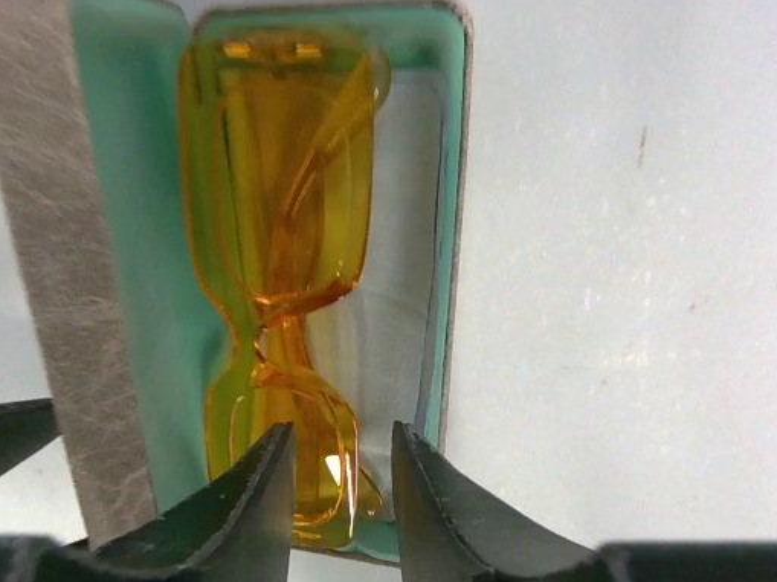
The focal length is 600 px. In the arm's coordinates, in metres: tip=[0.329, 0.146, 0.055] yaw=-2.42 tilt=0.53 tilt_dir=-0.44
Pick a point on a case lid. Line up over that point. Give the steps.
Case lid: pixel (51, 287)
Spot straight below the gripper: (371, 361)
Offset right in the image ≈ -0.034 m
Offset up in the image ≈ 0.050 m
Image right, in the arm's axes = (cos(yaw), sin(yaw)) = (cos(-2.42), sin(-2.42)) = (-0.751, -0.661)
Image up, in the arm's axes = (-sin(yaw), cos(yaw)) = (0.661, -0.751)
Move = offset right × image right + offset up × image up = -0.034 × (-0.751, -0.661) + 0.050 × (0.661, -0.751) = (0.059, -0.015) m
New position = tip + move = (0.329, 0.146) + (0.059, -0.015) = (0.388, 0.131) m
Length of the move = √(0.059² + (-0.015)²) = 0.061 m
Already lined up (within 0.02 m)? 0.061 ≥ 0.02, so no
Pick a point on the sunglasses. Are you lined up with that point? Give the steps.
Sunglasses: pixel (280, 257)
Spot straight below the gripper: (371, 361)
Offset right in the image ≈ -0.022 m
Offset up in the image ≈ 0.037 m
Image right, in the arm's axes = (cos(yaw), sin(yaw)) = (cos(-2.42), sin(-2.42)) = (-0.751, -0.661)
Image up, in the arm's axes = (-sin(yaw), cos(yaw)) = (0.661, -0.751)
Move = offset right × image right + offset up × image up = -0.022 × (-0.751, -0.661) + 0.037 × (0.661, -0.751) = (0.041, -0.013) m
New position = tip + move = (0.329, 0.146) + (0.041, -0.013) = (0.370, 0.133) m
Length of the move = √(0.041² + (-0.013)²) = 0.043 m
Lined up (within 0.02 m)? 0.043 ≥ 0.02, so no
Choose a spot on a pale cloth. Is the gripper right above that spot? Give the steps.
Pale cloth: pixel (405, 303)
Spot straight below the gripper: (371, 361)
Offset right in the image ≈ 0.011 m
Offset up in the image ≈ 0.021 m
Image right, in the arm's axes = (cos(yaw), sin(yaw)) = (cos(-2.42), sin(-2.42)) = (-0.751, -0.661)
Image up, in the arm's axes = (-sin(yaw), cos(yaw)) = (0.661, -0.751)
Move = offset right × image right + offset up × image up = 0.011 × (-0.751, -0.661) + 0.021 × (0.661, -0.751) = (0.006, -0.023) m
New position = tip + move = (0.329, 0.146) + (0.006, -0.023) = (0.335, 0.123) m
Length of the move = √(0.006² + (-0.023)²) = 0.024 m
Lined up (within 0.02 m)? 0.024 ≥ 0.02, so no
